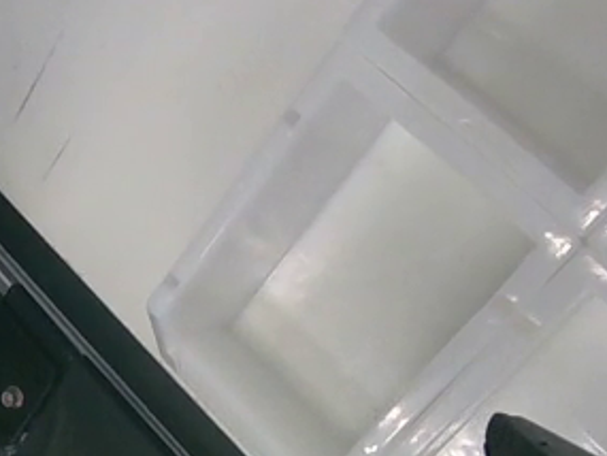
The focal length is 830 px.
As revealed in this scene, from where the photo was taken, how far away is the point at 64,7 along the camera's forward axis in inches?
19.15

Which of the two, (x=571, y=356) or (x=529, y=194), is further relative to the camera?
(x=571, y=356)

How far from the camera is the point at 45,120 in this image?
1.612ft

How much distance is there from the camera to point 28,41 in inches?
19.58

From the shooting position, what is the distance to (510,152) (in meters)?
0.301

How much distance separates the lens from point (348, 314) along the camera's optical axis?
408 mm

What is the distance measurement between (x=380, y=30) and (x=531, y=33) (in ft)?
0.285

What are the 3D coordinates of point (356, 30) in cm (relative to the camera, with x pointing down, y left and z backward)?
(-7.3, -1.9, -32.5)

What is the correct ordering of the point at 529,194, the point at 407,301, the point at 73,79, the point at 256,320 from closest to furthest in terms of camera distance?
the point at 529,194 → the point at 407,301 → the point at 256,320 → the point at 73,79

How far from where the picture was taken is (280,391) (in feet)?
1.350

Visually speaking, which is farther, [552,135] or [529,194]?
[552,135]

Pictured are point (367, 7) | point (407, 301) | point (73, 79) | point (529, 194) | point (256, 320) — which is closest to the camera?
point (529, 194)

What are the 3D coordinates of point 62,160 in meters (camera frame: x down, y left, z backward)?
(-0.038, 0.141, -0.486)

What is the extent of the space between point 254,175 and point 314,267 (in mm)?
87

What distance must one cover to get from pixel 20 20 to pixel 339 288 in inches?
10.10

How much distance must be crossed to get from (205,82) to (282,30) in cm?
4.9

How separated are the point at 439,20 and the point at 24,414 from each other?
32.7 centimetres

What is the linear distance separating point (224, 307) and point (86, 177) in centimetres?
12.8

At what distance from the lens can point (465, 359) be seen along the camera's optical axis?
30.5 cm

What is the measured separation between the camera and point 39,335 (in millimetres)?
488

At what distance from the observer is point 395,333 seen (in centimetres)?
39.7

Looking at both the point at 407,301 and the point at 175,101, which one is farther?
the point at 175,101

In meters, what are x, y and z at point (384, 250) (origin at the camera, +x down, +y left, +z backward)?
(0.012, -0.038, -0.401)
